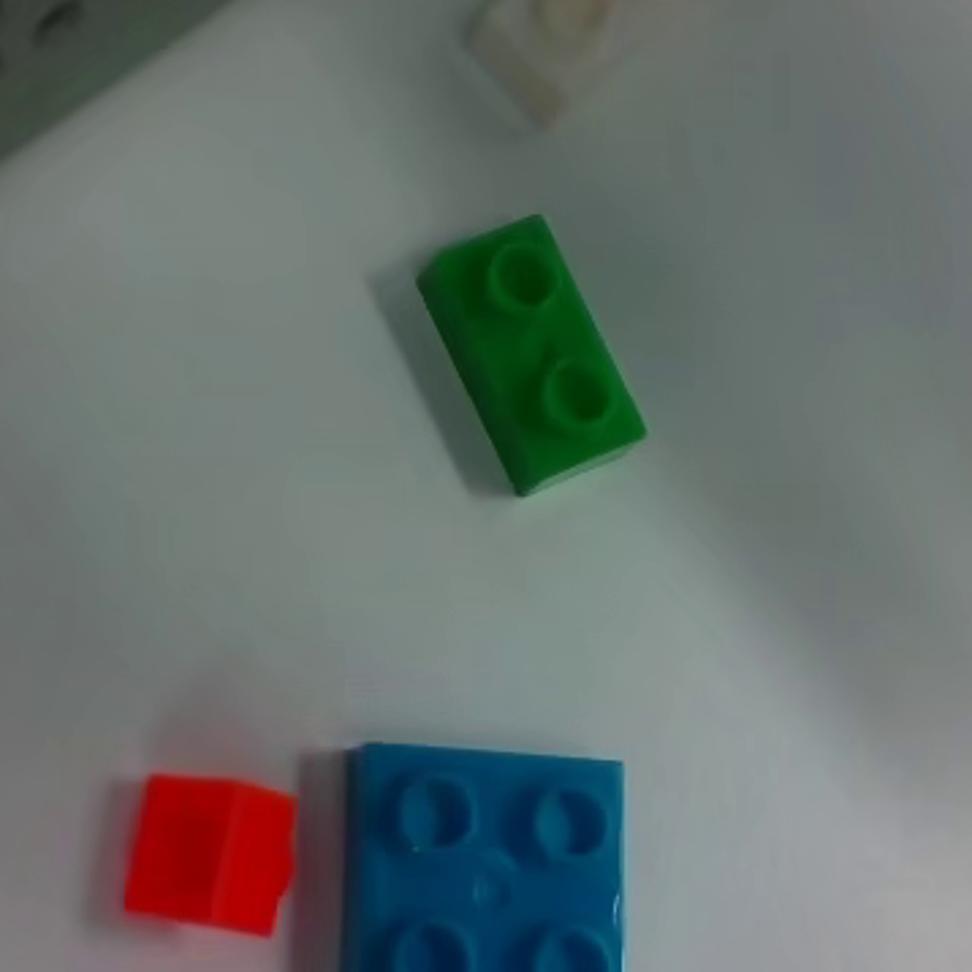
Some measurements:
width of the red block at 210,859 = 1.8 centimeters
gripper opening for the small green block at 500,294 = 1.7 centimeters
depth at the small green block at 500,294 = 19.8 centimeters
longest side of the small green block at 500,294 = 3.1 centimeters
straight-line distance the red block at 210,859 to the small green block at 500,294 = 7.5 centimeters
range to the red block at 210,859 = 17.6 centimeters
